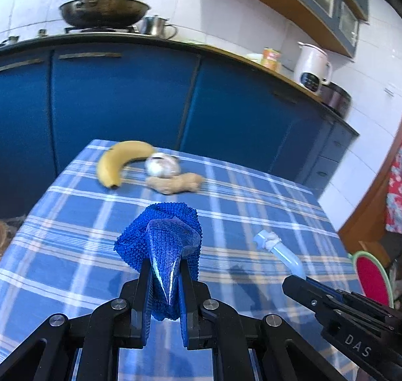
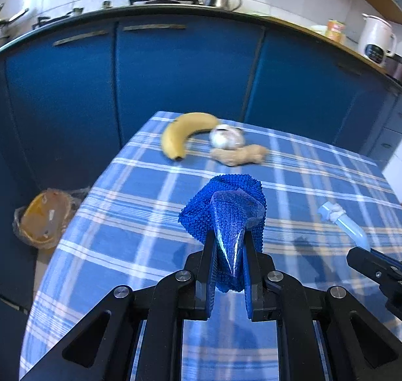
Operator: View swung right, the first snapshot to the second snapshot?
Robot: no
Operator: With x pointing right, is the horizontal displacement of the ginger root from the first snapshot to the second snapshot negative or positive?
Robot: positive
